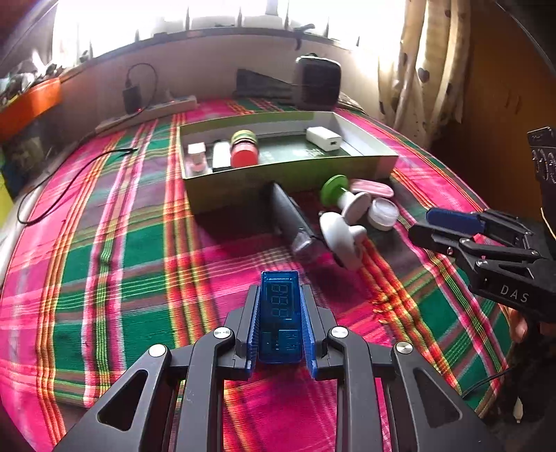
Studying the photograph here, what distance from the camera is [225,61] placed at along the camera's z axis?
1.376 feet

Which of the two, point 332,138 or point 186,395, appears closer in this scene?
point 186,395

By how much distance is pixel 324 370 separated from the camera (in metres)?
0.06

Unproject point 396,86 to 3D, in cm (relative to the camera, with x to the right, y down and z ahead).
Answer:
(36.5, -46.2, 46.0)

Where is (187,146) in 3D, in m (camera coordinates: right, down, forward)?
(-0.119, -0.120, 0.250)

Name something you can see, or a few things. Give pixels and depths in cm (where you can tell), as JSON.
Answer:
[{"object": "black remote", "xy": [291, 223], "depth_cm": 14.0}, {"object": "black cable", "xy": [67, 186]}, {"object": "blue see-through USB meter", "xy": [280, 319]}]

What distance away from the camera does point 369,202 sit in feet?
0.56

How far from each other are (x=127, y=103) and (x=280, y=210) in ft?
1.58

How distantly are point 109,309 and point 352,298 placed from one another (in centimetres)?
16.8

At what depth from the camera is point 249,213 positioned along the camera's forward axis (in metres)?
0.18

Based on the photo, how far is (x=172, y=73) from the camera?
1.267 feet

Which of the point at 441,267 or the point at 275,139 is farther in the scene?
the point at 275,139

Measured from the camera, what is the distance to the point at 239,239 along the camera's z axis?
15.9cm

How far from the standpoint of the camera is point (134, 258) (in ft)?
0.45

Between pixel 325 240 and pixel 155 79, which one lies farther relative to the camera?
pixel 155 79

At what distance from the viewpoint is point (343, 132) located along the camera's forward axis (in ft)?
0.97

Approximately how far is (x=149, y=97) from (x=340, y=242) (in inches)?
23.27

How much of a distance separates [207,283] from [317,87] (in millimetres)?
462
